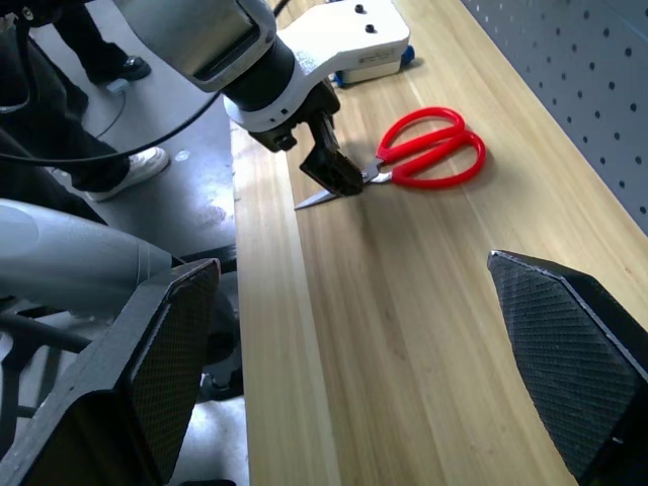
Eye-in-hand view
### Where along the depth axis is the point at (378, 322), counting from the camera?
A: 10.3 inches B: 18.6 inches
A

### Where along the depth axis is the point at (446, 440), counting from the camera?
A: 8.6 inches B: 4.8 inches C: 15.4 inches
A

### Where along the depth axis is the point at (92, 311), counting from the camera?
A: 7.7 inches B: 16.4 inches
B

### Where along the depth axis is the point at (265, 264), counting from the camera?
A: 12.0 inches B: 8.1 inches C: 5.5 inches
A

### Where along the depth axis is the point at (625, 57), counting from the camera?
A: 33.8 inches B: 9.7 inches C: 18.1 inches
B

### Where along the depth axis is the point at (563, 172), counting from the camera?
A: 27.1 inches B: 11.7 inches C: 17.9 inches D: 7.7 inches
B

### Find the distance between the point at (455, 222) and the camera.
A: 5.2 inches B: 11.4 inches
B

